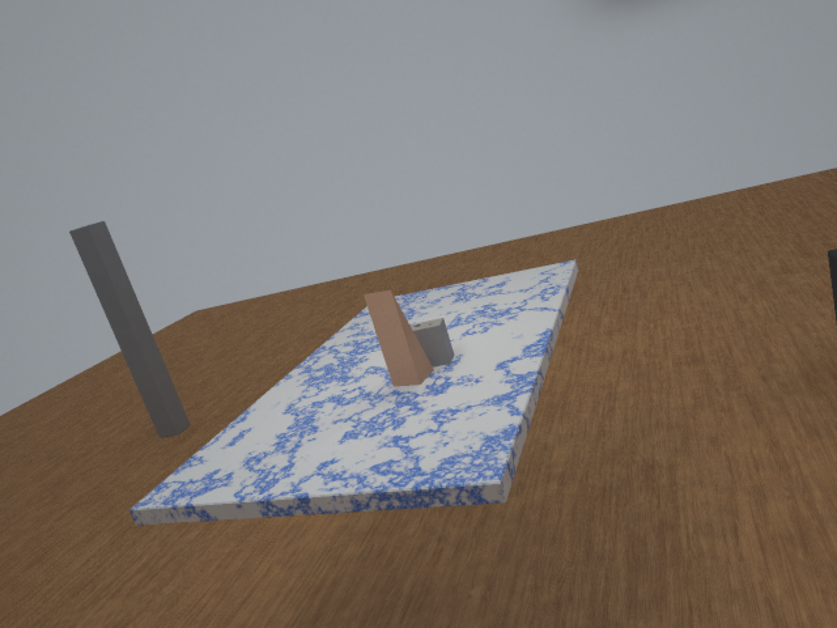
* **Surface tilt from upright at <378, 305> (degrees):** 0 degrees
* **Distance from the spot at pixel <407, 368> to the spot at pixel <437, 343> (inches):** 3.3in
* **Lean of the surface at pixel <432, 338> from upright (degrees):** 0 degrees
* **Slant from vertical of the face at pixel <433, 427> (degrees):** 90 degrees
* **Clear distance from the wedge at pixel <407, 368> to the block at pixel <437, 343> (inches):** 0.3in
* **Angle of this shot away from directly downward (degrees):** 75 degrees
